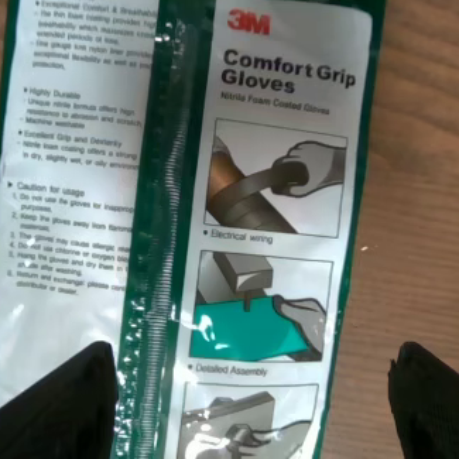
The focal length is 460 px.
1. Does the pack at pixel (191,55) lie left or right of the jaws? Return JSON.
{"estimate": "left"}
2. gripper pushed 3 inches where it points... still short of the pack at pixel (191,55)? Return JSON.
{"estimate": true}
